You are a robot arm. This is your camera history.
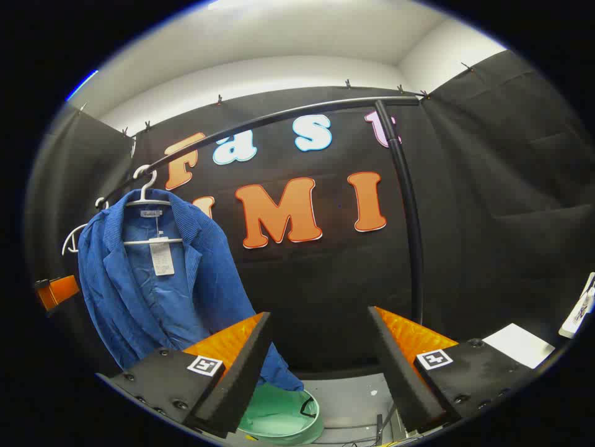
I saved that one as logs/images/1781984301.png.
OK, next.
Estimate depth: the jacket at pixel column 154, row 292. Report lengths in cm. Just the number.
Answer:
36.6
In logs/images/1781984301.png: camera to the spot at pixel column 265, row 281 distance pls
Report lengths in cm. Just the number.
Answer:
89.4
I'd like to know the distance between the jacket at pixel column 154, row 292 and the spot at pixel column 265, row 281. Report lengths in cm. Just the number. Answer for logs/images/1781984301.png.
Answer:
57.8
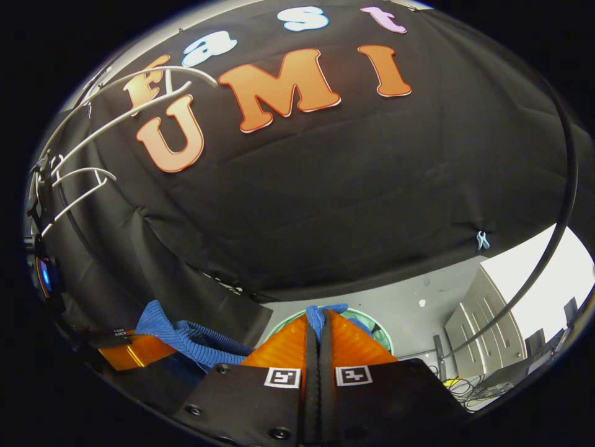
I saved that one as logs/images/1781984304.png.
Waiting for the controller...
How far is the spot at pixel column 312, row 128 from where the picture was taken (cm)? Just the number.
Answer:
62.5
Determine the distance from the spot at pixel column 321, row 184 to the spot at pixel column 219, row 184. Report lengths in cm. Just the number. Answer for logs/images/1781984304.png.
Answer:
40.1
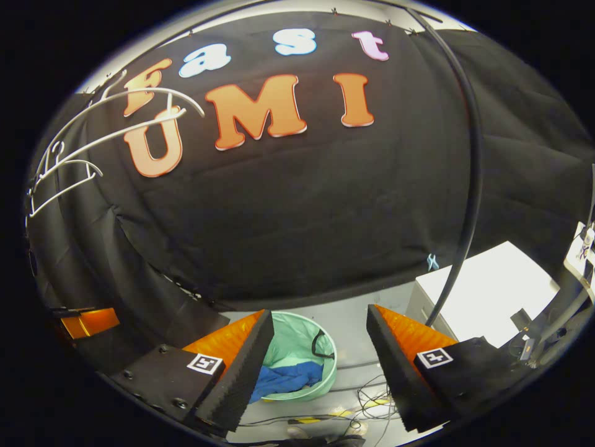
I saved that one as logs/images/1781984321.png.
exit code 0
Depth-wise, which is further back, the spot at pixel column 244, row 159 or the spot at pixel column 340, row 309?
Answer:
spot at pixel column 340, row 309
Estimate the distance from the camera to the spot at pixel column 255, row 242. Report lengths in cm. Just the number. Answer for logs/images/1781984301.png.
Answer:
89.1
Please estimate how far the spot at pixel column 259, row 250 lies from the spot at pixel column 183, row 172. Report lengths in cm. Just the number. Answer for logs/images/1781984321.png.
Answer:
54.9
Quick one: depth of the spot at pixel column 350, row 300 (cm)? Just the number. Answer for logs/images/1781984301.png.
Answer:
88.8
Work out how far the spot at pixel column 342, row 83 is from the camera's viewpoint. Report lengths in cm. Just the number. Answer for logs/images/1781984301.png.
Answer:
103.5
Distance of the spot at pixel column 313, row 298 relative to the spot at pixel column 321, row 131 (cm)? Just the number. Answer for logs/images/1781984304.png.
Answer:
103.6
